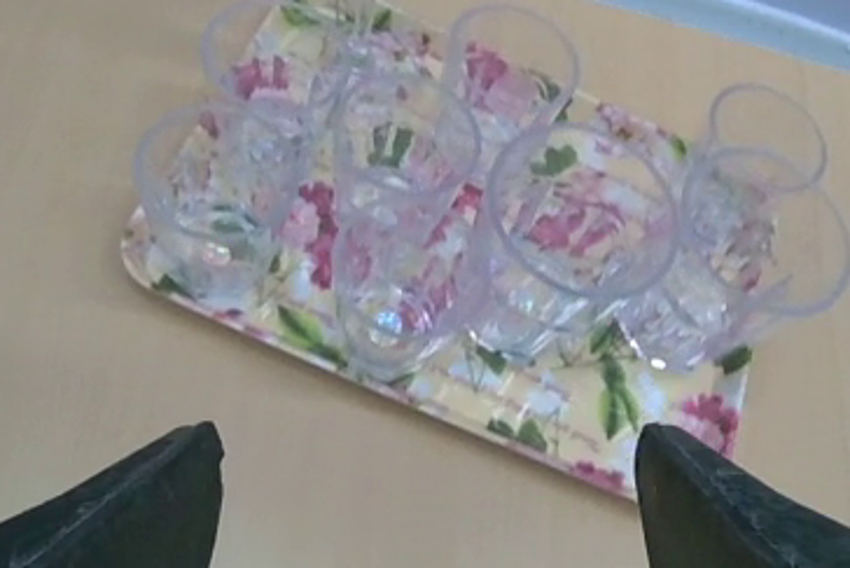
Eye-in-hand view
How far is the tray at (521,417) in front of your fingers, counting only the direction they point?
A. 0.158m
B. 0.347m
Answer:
A
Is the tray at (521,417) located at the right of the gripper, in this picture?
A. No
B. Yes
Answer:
B
